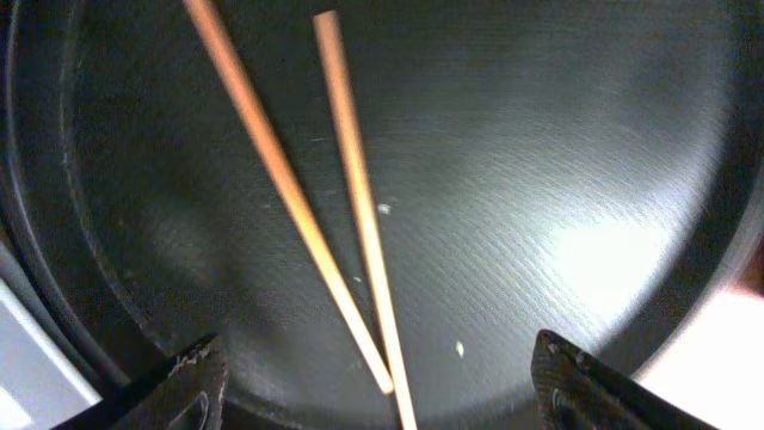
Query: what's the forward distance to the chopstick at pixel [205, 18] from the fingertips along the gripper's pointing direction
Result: 105 mm
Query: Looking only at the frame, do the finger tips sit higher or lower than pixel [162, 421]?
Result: higher
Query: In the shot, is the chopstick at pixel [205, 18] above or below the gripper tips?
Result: above
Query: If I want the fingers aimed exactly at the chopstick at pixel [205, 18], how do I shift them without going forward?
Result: left: 71 mm, up: 75 mm
